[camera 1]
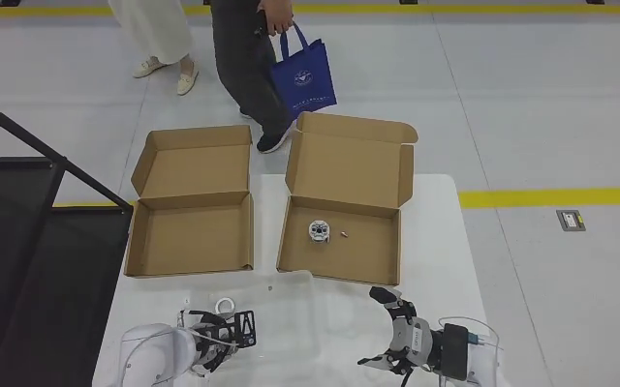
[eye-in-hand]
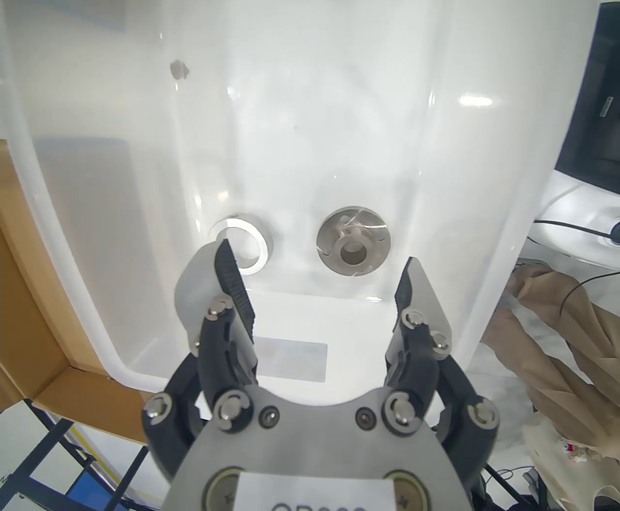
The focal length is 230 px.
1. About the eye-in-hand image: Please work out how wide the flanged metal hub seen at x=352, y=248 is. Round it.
6 cm.
